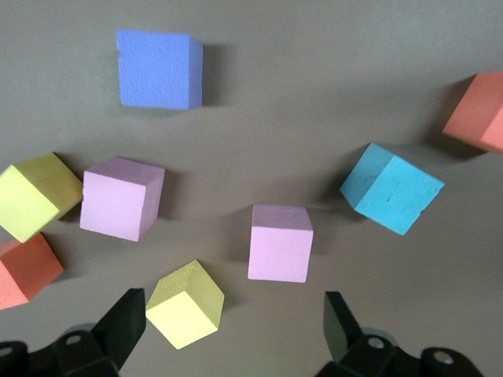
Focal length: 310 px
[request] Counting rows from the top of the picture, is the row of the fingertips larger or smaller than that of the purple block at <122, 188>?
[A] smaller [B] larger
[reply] B
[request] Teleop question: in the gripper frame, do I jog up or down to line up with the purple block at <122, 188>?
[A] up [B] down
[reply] A
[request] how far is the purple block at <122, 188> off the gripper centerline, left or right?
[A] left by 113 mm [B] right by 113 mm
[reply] A
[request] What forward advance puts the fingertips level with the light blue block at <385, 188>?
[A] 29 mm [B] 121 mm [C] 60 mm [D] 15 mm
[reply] B
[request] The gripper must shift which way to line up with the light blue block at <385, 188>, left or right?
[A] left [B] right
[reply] B
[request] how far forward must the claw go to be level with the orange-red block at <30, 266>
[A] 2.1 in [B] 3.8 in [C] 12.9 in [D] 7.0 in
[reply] D
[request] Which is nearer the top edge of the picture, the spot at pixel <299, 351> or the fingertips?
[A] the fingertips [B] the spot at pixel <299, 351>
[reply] A
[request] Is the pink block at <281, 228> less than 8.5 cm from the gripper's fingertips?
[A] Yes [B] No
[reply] B
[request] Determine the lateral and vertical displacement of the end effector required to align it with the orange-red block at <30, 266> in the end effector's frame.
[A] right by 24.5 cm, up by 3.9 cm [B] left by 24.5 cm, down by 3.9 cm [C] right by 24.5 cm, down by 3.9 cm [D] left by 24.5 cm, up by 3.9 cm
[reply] B
